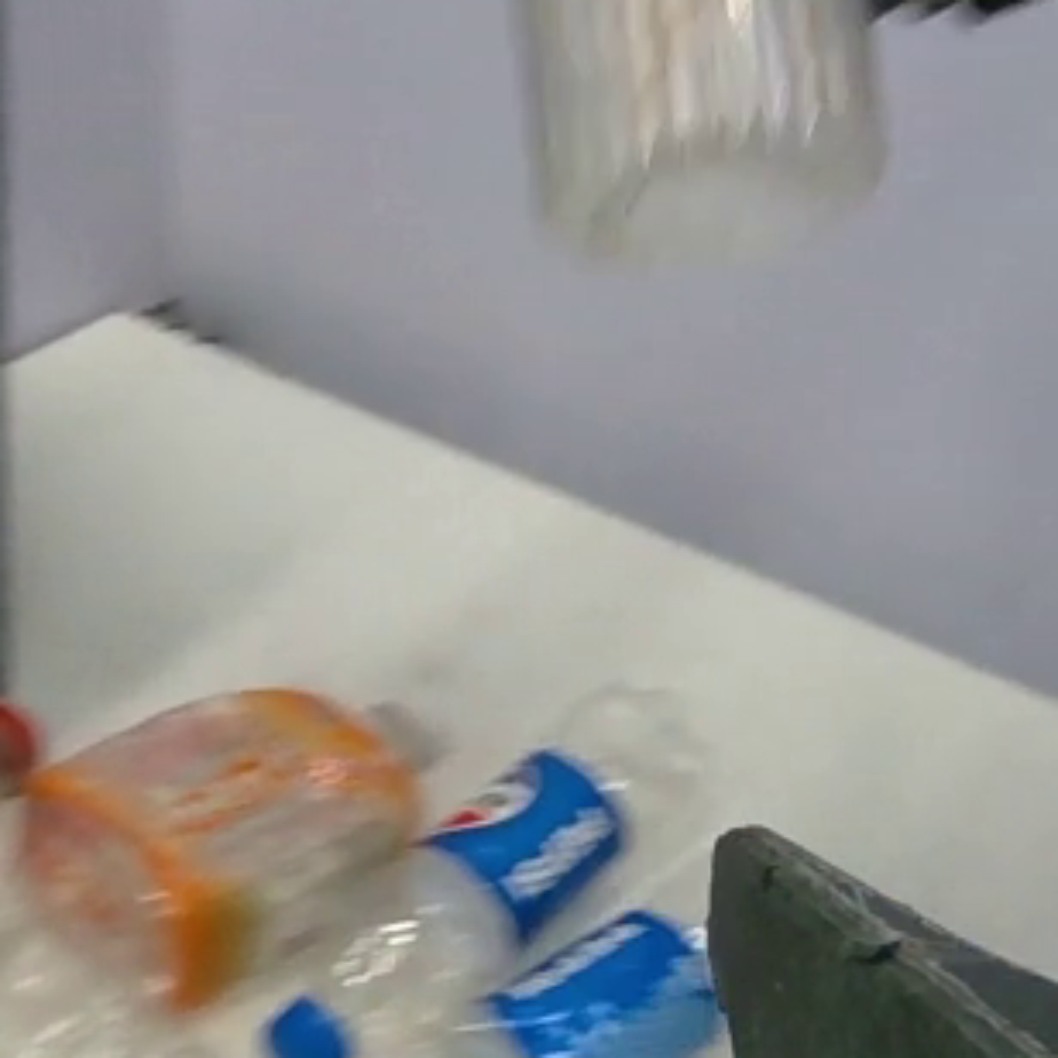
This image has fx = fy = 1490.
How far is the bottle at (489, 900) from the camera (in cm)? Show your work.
Actual size ~ 5.6 cm
Edge pixels: (434, 834), (529, 947)
Size in pixels = sqrt((529 - 434)**2 + (947 - 834)**2) = 148 px
Depth = focal length * actual size / size in pixels = 1490 * 5.6 / 148 = 56.4 cm
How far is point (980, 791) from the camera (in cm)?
68.6
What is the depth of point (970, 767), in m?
0.697
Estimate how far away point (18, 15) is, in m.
0.843
